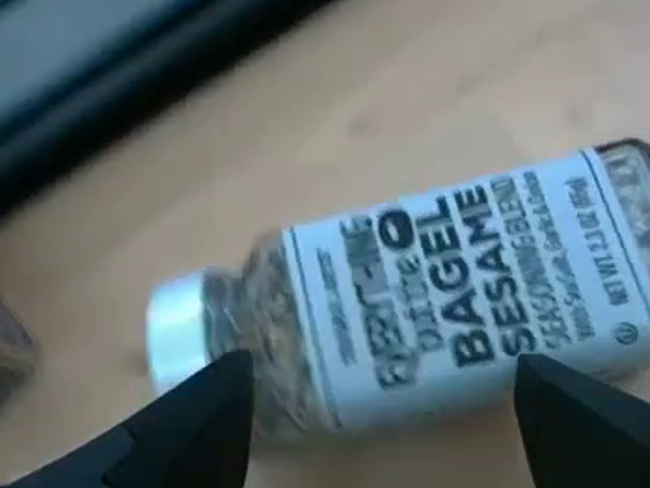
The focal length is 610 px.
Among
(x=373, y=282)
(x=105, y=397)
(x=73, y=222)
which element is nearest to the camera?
(x=373, y=282)

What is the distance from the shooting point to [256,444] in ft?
0.411

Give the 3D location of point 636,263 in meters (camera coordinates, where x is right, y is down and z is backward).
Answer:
(0.056, 0.004, -0.109)

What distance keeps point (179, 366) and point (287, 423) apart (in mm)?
24

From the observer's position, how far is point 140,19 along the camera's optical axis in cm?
18.6

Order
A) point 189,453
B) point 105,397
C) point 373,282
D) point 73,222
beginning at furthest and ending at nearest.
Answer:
point 73,222 > point 105,397 > point 373,282 > point 189,453

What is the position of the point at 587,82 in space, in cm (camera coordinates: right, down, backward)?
(7.2, -4.4, -16.9)

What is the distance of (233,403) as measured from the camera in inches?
3.43

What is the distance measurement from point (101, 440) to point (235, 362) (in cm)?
3.1

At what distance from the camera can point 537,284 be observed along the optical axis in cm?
11.1

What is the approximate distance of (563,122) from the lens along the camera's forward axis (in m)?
0.166

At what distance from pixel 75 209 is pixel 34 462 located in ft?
0.247

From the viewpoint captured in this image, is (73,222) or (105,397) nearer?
(105,397)

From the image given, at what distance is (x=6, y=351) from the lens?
15.8 centimetres

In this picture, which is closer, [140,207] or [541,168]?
[541,168]

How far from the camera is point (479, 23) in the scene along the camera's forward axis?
18.2 cm

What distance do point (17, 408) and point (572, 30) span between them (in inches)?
7.54

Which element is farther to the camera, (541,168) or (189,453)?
(541,168)

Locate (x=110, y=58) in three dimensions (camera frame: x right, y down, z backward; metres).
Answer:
(-0.064, -0.056, -0.183)

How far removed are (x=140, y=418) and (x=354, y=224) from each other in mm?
60

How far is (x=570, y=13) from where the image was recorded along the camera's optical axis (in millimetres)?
177

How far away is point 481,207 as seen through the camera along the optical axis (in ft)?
0.385

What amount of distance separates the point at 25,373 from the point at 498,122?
0.151m
